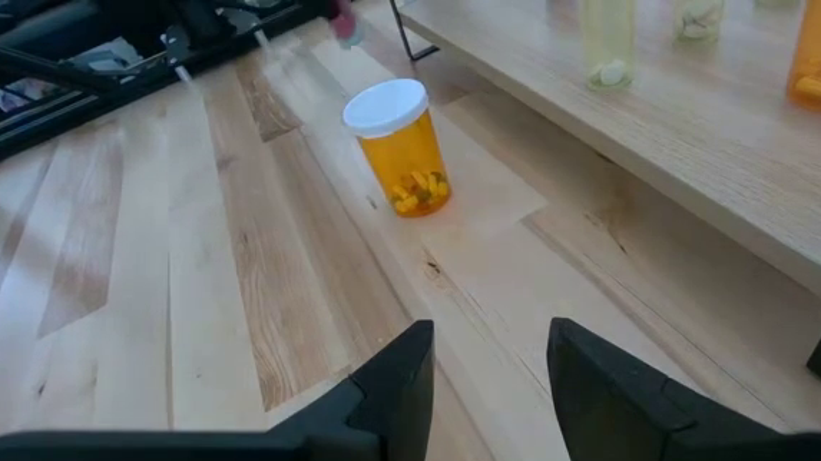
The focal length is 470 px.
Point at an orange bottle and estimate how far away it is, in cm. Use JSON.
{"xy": [401, 149], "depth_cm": 24.6}
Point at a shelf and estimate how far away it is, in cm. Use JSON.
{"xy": [730, 159], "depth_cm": 18.1}
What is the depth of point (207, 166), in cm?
40.6
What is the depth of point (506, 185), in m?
0.279
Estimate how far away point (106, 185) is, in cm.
43.6
